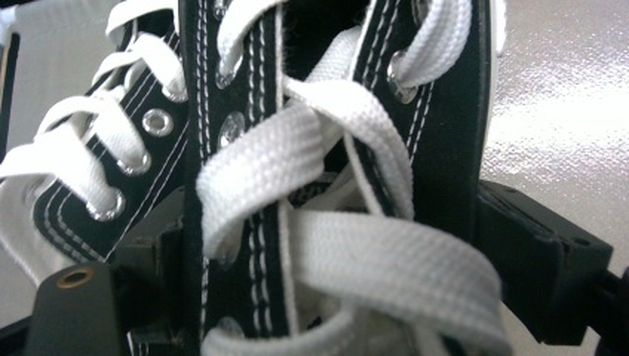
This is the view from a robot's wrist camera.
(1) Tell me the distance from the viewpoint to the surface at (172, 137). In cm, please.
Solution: ~11.4 cm
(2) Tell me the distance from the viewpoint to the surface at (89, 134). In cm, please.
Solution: ~10.2 cm
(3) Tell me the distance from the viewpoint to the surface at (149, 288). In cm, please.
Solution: ~6.3 cm
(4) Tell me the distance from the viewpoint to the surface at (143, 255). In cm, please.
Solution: ~6.1 cm
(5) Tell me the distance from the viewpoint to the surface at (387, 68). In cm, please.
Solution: ~6.7 cm
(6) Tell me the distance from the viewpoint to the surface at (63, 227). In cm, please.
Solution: ~9.2 cm
